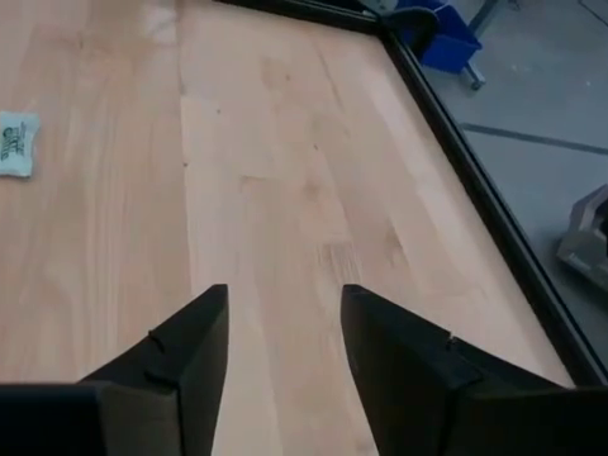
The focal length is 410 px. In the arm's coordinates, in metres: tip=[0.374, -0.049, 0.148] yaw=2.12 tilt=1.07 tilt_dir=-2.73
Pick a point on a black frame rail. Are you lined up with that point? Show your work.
Black frame rail: at (584, 360)
Spot straight below the gripper: (193, 437)
Gap right in the image ≈ 0.304 m
Gap up in the image ≈ 0.072 m
Image right, in the arm's axes = (cos(yaw), sin(yaw)) = (cos(2.12), sin(2.12)) = (-0.522, 0.853)
Image up, in the arm's axes = (-sin(yaw), cos(yaw)) = (-0.853, -0.522)
Move = gap right × image right + gap up × image up = 0.304 × (-0.522, 0.853) + 0.072 × (-0.853, -0.522) = (-0.220, 0.222) m
New position = tip + move = (0.374, -0.049) + (-0.220, 0.222) = (0.154, 0.173) m
Distance to move = √((-0.220)² + 0.222²) = 0.313 m
Lined up (within 0.02 m)? 0.313 ≥ 0.02, so no
